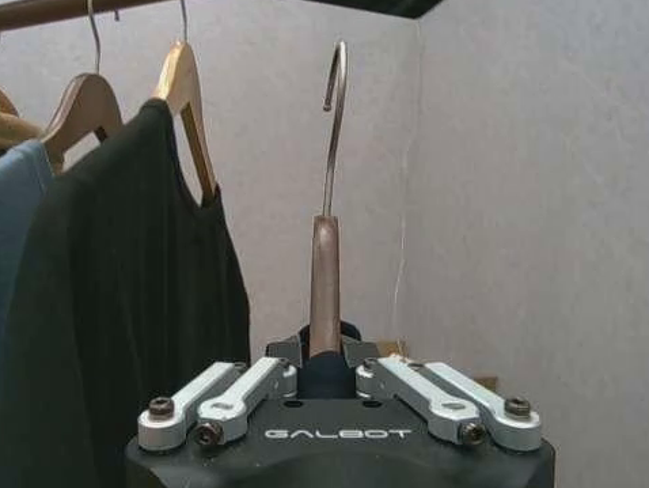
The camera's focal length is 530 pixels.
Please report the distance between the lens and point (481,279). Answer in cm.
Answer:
That's 133.2 cm.
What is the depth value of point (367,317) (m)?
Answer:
Looks like 1.607 m.
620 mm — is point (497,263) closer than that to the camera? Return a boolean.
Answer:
False
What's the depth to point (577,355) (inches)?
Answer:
43.9 in or so.
